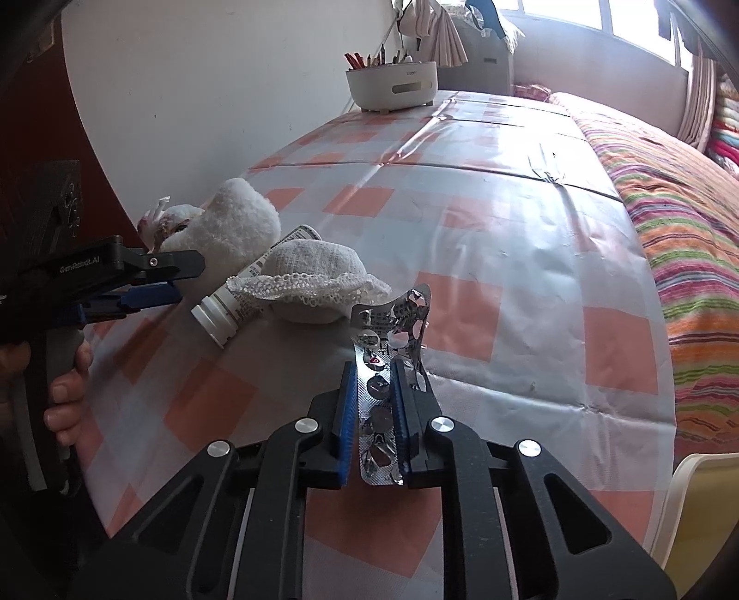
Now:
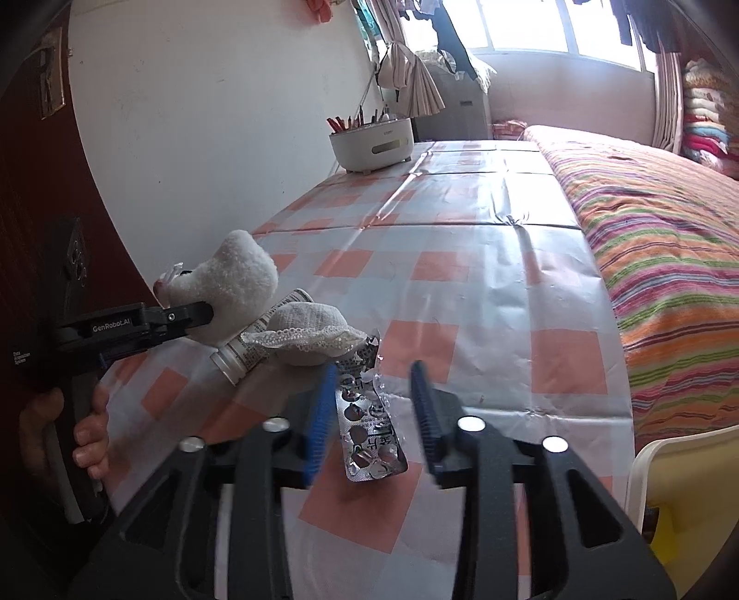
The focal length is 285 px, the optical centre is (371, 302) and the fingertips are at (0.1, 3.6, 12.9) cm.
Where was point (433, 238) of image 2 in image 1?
[465, 183]
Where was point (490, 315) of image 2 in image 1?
[538, 279]
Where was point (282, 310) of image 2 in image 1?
[283, 249]
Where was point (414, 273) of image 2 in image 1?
[444, 219]
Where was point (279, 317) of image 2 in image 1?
[278, 257]
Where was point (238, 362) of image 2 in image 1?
[226, 317]
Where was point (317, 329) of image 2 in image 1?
[329, 277]
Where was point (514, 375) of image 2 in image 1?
[569, 358]
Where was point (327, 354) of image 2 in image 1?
[341, 310]
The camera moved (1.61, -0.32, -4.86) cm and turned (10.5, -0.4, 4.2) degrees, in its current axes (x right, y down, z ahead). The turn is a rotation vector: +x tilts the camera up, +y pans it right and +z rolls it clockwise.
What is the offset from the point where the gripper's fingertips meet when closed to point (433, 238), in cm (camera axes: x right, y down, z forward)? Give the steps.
Same point in image 1: (465, 183)
Lens distortion: too large to triangulate
Depth ~ 33.0 cm
Right of the camera ~ 7.5 cm
Down from the camera ~ -7.6 cm
From the fingertips = (right, down, depth) - fingertips = (7.5, -7.6, 33.0) - (0.1, 3.6, 12.9) = (7.4, -11.2, 20.1) cm
Between the fingers? no
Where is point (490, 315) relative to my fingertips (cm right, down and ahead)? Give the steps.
Same point in image 1: (538, 279)
Lens distortion: too large to triangulate
Depth ~ 21.4 cm
Right of the camera ~ 9.6 cm
Down from the camera ~ 1.0 cm
From the fingertips = (right, down, depth) - fingertips = (9.6, 1.0, 21.4) - (0.1, 3.6, 12.9) = (9.5, -2.6, 8.5) cm
Between the fingers? no
